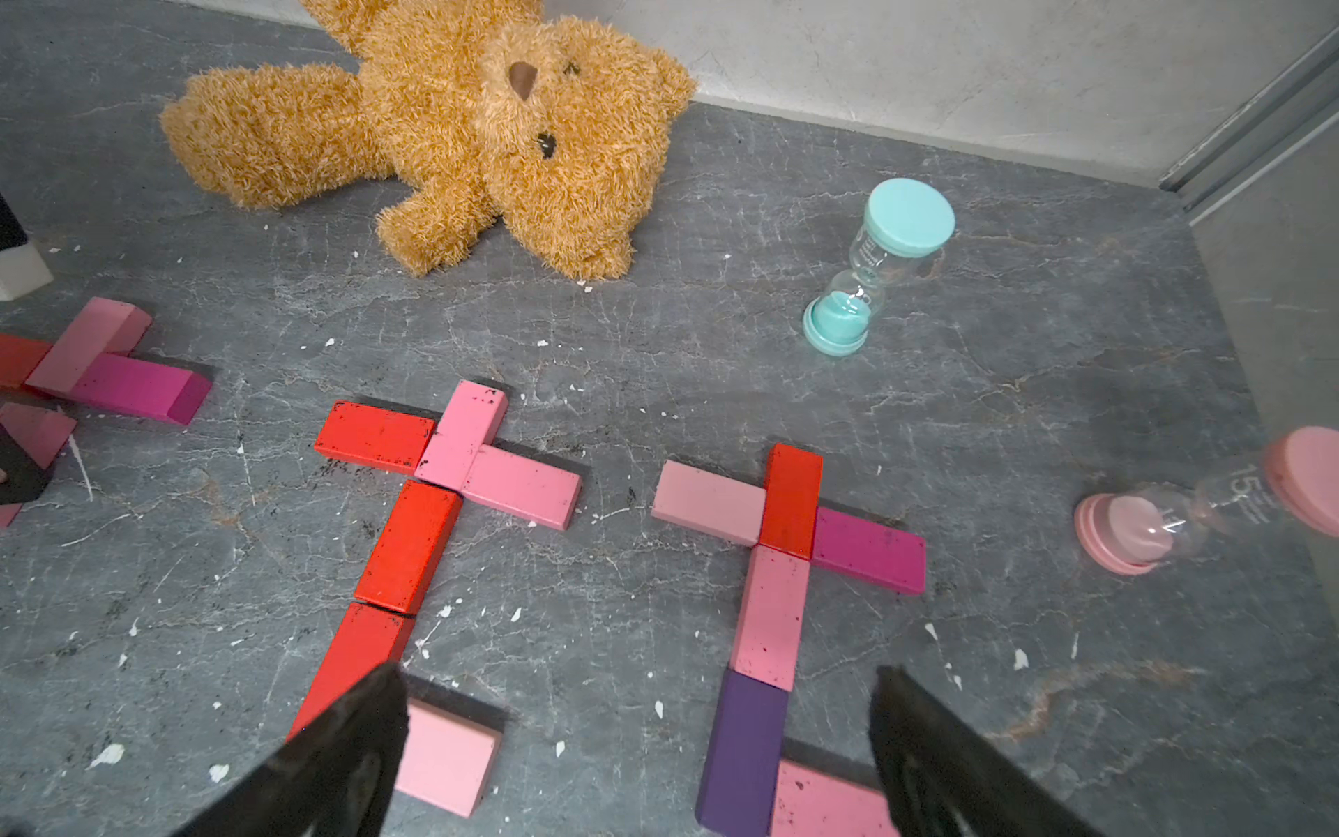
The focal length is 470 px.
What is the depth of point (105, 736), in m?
0.219
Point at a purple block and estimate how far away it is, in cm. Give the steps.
Location: (742, 753)
Opposite edges: (708, 748), (779, 761)
Size in pixels = sqrt((779 - 708)**2 + (761 - 748)**2) = 72 px
Physical size ~ 3.3 cm
Distance = focal length * physical size / size in pixels = 470 * 3.3 / 72 = 21.5 cm
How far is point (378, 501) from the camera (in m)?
0.267
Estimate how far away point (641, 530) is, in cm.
26.8
